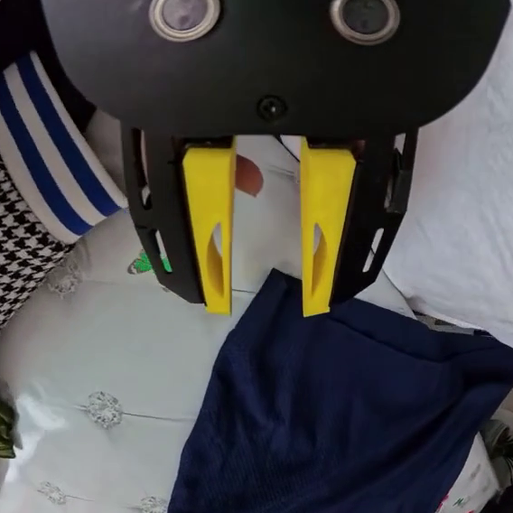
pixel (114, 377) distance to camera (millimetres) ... 202
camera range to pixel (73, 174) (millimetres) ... 157
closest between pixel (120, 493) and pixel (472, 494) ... pixel (120, 493)
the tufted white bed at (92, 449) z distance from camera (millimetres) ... 182
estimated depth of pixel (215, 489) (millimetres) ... 196
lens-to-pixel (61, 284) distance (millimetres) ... 202
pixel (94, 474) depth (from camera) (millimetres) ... 177
